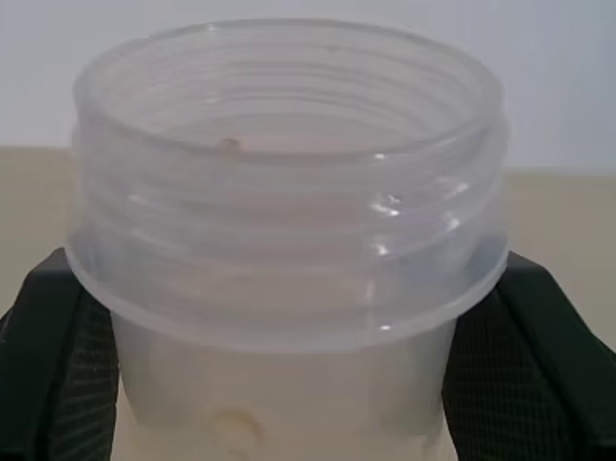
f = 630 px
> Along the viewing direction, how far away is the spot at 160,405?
Roughly 7.6 cm
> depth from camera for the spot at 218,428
Roughly 7.6 cm
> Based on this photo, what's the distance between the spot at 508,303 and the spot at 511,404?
Roughly 1.1 cm
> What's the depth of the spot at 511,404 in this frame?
Roughly 7.1 cm
